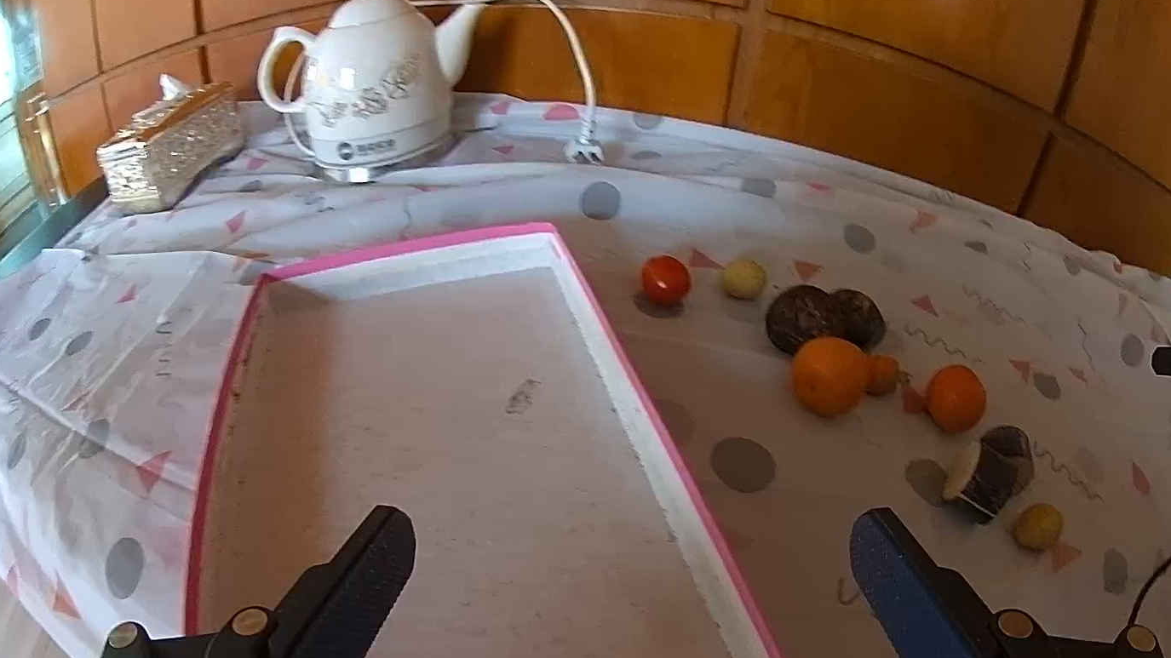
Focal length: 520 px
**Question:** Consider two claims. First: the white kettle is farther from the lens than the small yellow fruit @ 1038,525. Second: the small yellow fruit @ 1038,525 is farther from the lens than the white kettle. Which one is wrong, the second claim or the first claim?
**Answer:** the second claim

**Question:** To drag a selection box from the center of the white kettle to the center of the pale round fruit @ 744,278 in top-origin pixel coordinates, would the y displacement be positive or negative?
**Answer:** positive

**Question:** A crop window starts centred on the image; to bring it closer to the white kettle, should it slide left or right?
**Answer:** left

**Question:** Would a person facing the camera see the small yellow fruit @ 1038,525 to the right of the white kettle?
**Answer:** no

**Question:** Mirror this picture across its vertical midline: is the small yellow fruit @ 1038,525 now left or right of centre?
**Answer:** left

